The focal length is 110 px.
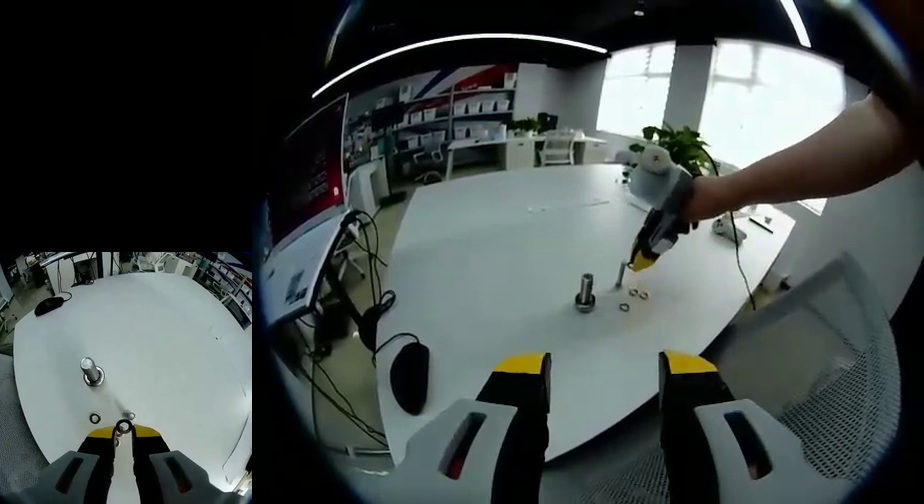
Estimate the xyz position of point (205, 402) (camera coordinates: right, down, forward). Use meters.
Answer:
(0.203, 0.063, 0.222)

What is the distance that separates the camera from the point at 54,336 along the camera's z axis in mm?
223

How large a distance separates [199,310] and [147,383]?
17.59 inches

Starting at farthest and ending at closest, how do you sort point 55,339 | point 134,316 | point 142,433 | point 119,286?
point 119,286
point 134,316
point 55,339
point 142,433

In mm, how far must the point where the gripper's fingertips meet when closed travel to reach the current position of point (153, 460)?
78

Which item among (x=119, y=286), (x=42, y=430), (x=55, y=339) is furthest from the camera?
(x=119, y=286)

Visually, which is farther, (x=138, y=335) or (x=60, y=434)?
(x=138, y=335)

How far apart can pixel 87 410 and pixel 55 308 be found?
33.0 cm

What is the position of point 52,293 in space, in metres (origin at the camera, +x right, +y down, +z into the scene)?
(-0.276, -0.332, 0.256)

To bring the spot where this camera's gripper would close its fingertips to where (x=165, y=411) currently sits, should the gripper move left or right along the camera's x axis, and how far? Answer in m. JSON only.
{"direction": "right", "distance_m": 0.079}

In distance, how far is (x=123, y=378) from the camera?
0.213 metres

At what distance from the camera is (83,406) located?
0.621ft

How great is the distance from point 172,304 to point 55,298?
0.412 m

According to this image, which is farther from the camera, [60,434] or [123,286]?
[123,286]

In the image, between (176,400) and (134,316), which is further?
(134,316)

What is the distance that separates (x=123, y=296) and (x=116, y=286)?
3.36 inches

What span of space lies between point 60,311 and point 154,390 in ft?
1.139

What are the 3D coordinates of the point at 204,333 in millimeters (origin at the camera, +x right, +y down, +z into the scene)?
(285, -157, 295)

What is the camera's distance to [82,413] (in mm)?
185

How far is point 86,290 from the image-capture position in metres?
0.290

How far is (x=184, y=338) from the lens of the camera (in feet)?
0.875

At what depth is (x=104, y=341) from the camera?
0.231 meters

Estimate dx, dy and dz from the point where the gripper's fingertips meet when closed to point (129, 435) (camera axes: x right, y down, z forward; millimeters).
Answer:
(6, 50, 56)

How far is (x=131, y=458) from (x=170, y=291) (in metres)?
0.598

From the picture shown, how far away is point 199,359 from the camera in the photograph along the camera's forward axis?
0.834ft

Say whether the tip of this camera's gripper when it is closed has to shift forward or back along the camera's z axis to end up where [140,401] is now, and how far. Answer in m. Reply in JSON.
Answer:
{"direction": "forward", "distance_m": 0.076}

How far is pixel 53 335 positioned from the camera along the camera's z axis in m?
0.223
